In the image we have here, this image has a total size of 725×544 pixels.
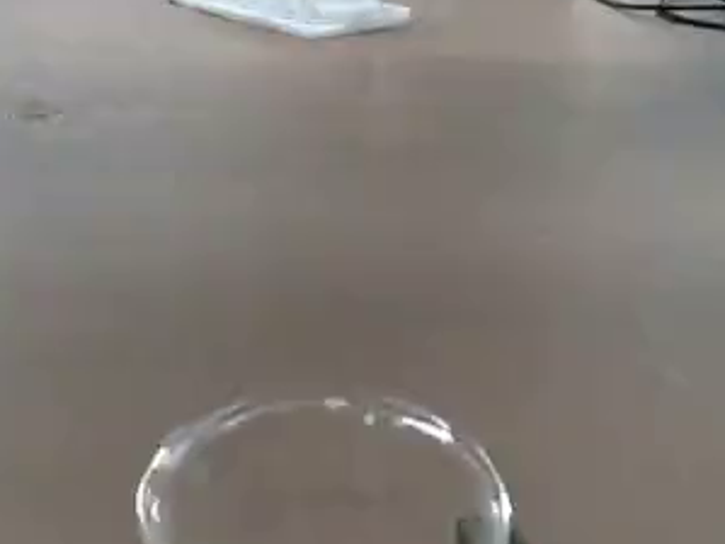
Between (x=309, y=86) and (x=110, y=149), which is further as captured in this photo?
(x=309, y=86)

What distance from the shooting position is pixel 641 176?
1.380 ft

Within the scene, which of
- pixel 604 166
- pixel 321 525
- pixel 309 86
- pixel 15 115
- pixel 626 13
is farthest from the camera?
pixel 626 13

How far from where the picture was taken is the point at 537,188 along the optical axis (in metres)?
0.40

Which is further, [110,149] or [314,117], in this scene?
[314,117]

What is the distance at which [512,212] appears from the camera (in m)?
0.38

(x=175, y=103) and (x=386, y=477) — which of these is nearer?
(x=386, y=477)

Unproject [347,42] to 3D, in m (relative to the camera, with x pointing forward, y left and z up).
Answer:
(0.671, 0.012, 0.165)

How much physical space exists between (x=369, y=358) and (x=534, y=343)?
50mm

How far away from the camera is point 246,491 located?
0.685 feet

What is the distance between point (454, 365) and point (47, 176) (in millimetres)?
219

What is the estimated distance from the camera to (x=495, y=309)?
30.3 cm

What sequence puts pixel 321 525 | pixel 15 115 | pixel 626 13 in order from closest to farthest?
pixel 321 525 → pixel 15 115 → pixel 626 13

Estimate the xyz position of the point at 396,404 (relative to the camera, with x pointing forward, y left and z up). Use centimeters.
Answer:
(24.0, -0.8, -3.3)

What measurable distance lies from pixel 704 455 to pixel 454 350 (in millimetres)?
71

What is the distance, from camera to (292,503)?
207 mm

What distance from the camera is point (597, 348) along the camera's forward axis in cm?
28.3

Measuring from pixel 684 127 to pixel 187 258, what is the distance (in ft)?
0.94

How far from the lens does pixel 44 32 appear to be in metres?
0.70

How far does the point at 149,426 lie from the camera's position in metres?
0.24

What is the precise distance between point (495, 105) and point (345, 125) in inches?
3.61

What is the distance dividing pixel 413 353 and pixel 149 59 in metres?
0.41

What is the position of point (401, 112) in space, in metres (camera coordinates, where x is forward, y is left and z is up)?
(0.506, -0.020, 0.086)
